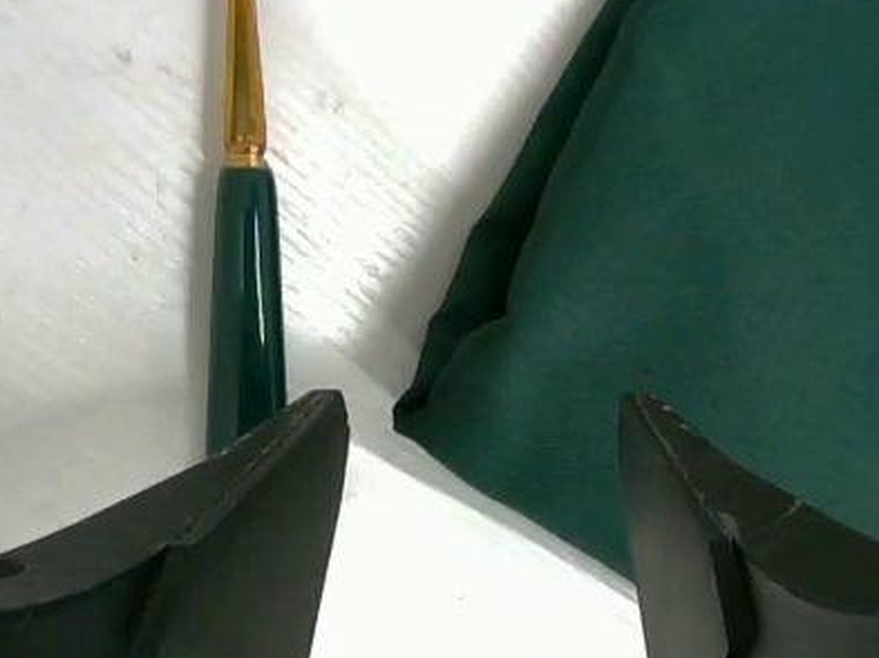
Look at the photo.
Splitting the image down the middle, would the right piece hold more or less of the dark green handle than the left piece?

less

Turned upside down by a half turn, would the image show the dark green handle in its right half?

yes

